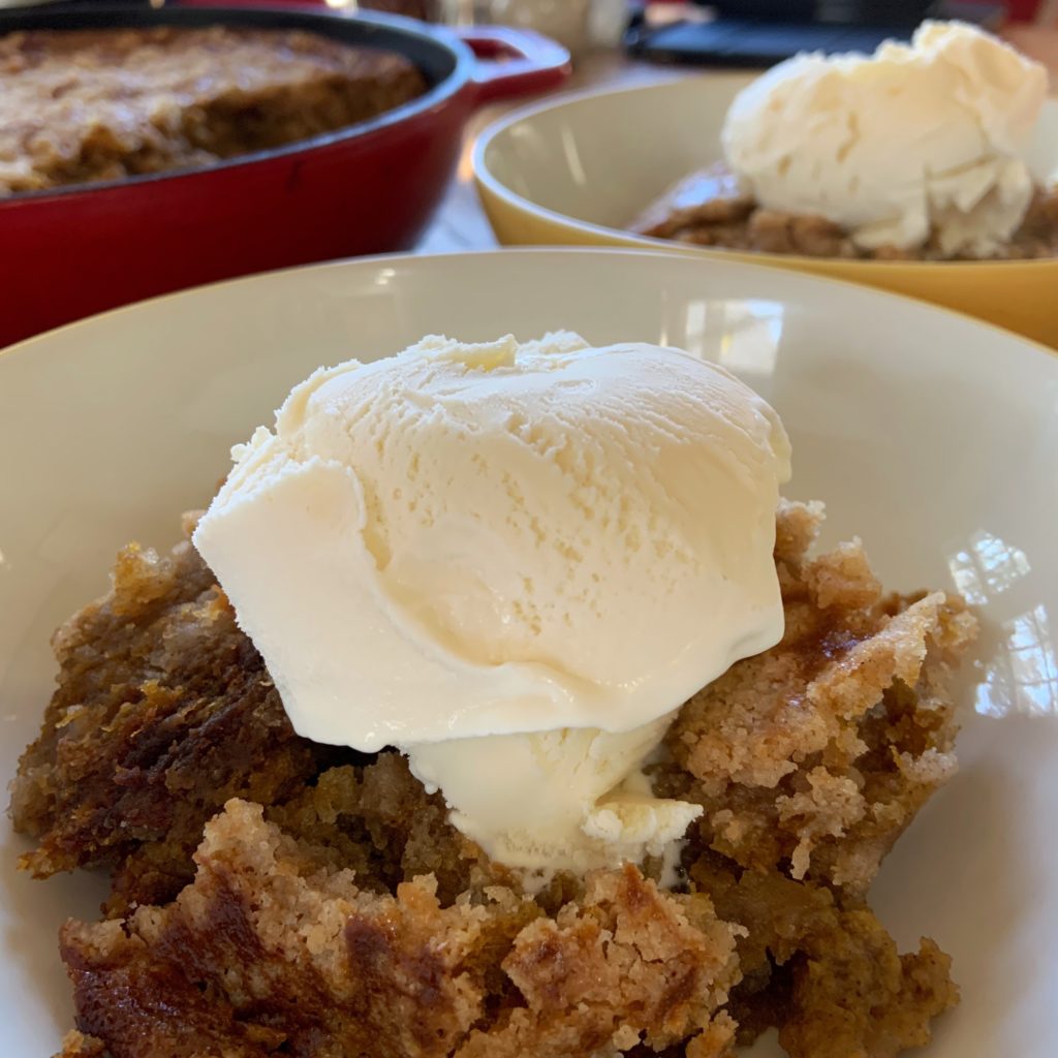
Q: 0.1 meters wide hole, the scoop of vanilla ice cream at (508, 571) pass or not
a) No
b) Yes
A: b
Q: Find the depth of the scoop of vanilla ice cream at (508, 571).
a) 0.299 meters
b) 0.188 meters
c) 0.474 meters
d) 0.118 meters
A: b
